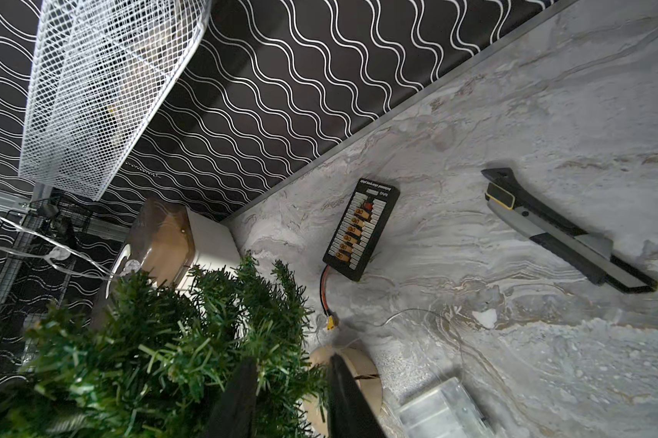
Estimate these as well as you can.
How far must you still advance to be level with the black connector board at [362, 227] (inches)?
11.5 inches.
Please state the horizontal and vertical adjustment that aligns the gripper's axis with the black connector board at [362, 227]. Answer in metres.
0.099 metres to the right, 0.091 metres down.
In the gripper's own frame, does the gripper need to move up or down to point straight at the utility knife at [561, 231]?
Down.
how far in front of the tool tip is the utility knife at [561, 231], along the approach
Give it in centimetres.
15.4 centimetres.
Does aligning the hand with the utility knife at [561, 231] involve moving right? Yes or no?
Yes.
